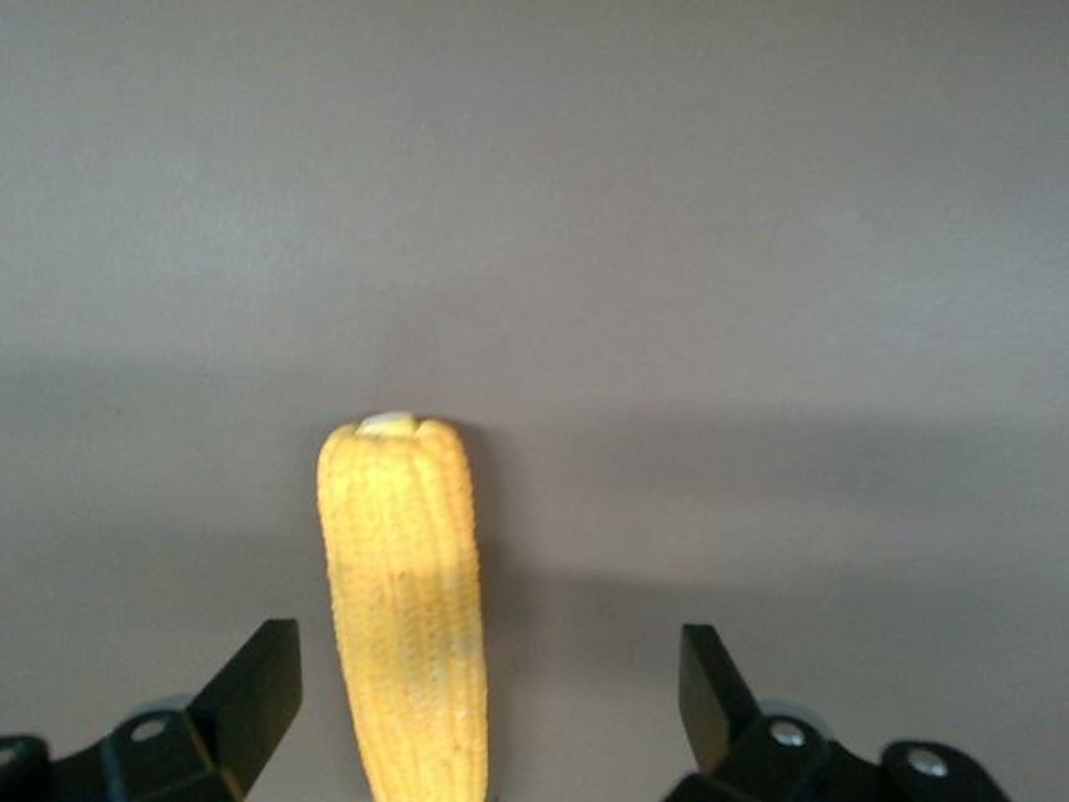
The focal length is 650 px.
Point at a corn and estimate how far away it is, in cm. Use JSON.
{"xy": [395, 480], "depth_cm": 19.8}
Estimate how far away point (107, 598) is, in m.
0.256
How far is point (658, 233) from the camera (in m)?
0.231
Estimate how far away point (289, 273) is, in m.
0.238
